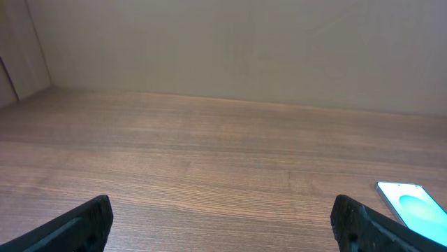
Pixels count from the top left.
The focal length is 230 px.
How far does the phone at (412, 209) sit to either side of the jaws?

right by 10.4 inches

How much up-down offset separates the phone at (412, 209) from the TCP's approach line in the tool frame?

down by 6.7 inches

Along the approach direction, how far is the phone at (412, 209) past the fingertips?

6.3 inches

